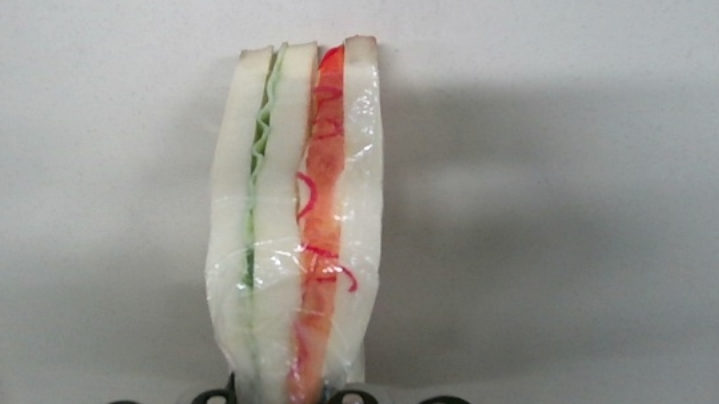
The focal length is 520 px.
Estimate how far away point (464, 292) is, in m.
0.22
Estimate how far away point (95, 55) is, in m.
0.19
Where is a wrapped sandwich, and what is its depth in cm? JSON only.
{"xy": [298, 228], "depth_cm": 14.1}
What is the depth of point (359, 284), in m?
0.14
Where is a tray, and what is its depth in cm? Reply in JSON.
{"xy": [567, 202], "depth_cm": 20.7}
